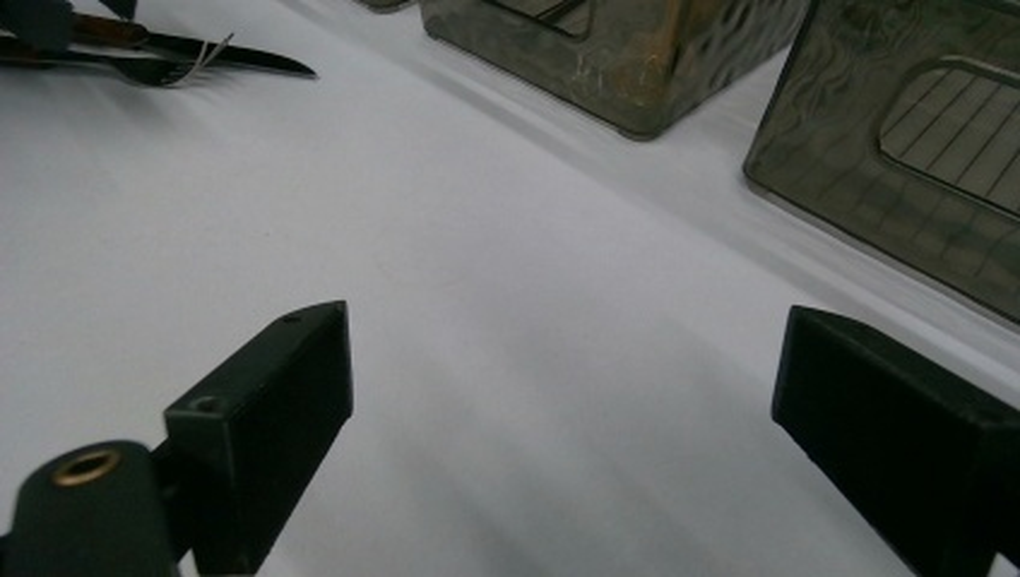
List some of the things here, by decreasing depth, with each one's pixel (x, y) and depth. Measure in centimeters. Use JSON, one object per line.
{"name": "metal fork", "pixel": [140, 70], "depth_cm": 24.6}
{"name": "transparent gray plastic bin", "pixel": [896, 126], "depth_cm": 21.7}
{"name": "transparent gray plastic bin", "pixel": [638, 66], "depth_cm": 19.6}

